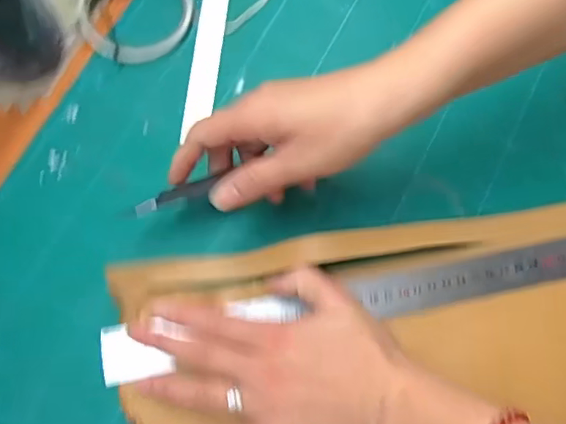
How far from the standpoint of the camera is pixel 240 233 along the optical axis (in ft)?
1.227

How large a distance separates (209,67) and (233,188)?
132 mm

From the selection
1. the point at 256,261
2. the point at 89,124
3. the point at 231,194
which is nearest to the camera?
the point at 231,194

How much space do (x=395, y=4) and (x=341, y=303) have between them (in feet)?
0.815

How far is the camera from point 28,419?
0.330m

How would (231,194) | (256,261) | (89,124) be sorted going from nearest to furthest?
(231,194) < (256,261) < (89,124)

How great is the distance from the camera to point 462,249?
0.365 meters

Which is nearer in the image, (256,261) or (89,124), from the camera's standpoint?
(256,261)

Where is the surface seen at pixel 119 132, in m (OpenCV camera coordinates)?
(-0.122, -0.059, 0.394)

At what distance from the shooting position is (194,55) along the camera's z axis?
0.405 meters

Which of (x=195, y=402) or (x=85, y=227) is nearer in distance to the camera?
(x=195, y=402)

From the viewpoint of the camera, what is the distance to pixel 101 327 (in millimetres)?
354

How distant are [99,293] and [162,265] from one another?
5.0 centimetres

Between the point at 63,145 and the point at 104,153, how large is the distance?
0.031m

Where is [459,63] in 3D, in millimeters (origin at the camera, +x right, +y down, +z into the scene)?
(89, -75, 277)

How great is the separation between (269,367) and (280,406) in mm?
23

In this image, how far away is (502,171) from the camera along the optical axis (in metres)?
0.385

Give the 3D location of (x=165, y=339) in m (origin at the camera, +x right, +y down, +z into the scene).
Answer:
(-0.076, 0.082, 0.341)

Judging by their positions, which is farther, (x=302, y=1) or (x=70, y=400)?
(x=302, y=1)

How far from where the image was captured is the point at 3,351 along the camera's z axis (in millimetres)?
346

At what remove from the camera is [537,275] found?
0.367m

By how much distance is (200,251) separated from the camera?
1.215 feet

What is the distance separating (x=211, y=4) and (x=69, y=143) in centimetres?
15.5
